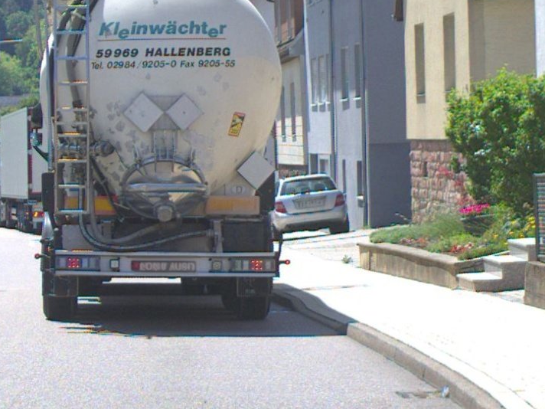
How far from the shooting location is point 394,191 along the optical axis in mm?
60342

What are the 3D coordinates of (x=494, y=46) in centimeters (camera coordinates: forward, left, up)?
(4524, -378, 268)

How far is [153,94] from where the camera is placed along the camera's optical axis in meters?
26.3

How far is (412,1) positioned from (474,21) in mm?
12172

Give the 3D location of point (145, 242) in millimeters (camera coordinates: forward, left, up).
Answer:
(26471, 1289, -381)

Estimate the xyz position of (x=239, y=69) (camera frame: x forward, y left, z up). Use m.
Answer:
(26.44, 0.33, 1.35)

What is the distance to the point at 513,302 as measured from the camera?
1089 inches

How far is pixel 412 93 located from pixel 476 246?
84.8 feet

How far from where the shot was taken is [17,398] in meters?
17.8

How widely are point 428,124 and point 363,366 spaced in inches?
1546

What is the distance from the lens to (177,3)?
2646 centimetres

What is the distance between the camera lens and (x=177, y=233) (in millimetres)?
26939

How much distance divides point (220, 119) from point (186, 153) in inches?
18.9

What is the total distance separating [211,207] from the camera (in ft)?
88.3

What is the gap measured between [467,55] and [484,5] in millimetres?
2172

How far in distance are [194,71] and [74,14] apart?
343 centimetres

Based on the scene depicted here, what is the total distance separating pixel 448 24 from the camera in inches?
2039

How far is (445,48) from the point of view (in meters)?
51.8
